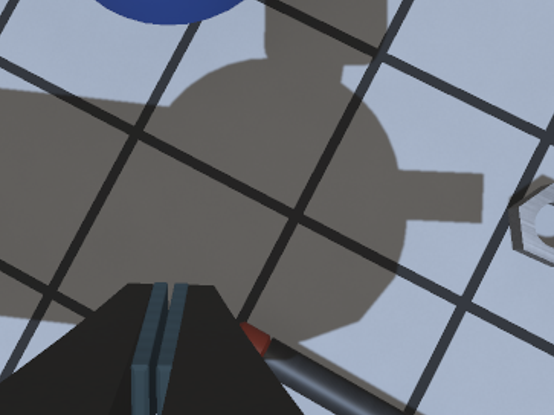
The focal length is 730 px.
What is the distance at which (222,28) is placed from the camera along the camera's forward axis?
0.689 feet

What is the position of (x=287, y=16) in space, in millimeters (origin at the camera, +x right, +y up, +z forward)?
(3, 55, 210)

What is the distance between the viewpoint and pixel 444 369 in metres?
0.203

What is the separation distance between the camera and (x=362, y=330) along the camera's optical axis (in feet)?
0.670

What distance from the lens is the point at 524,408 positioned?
20.2 centimetres

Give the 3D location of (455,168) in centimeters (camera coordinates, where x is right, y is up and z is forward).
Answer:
(5.0, 1.1, 20.6)

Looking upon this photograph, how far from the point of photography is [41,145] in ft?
0.687

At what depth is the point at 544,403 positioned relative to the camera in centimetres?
20.2

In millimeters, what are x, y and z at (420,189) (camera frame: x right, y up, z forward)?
(40, 5, 206)

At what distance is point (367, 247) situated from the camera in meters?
0.205

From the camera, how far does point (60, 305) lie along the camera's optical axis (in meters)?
0.206

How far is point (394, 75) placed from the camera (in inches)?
8.19
